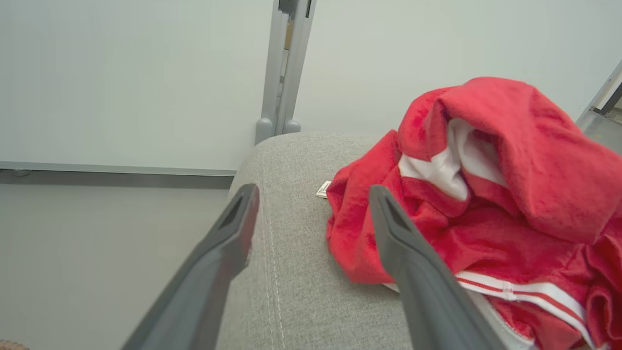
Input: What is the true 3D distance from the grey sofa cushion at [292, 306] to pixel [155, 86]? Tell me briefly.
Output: 55.0 centimetres or so.
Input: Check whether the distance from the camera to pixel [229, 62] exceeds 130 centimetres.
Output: no
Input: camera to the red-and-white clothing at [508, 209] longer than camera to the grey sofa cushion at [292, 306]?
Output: no
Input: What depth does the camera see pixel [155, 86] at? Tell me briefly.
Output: About 56.4 centimetres from the camera.
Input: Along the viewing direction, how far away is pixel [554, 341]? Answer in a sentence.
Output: It's 15.8 centimetres away.
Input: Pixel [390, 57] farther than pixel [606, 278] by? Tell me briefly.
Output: 48.7 centimetres.
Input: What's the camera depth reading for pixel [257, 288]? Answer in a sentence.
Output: It's 23.2 centimetres away.
